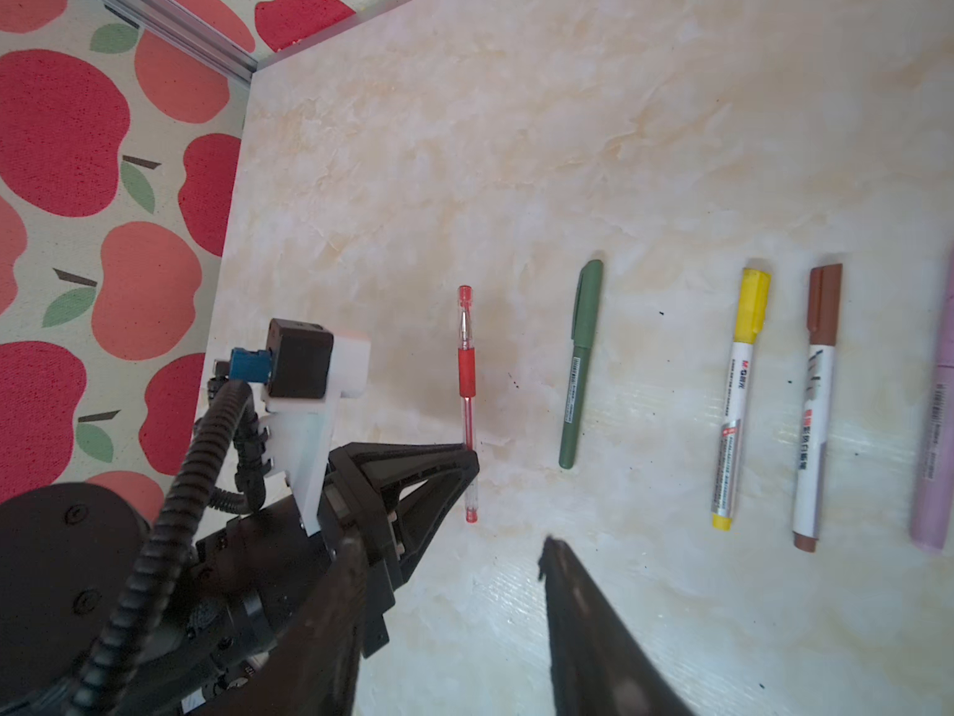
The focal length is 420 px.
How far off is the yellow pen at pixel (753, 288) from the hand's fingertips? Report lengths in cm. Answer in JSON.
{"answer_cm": 23.5}
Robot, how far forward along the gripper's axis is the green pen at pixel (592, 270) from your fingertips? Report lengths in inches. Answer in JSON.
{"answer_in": 8.4}
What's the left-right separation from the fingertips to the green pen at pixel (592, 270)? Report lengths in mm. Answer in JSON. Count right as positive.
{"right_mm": 101}
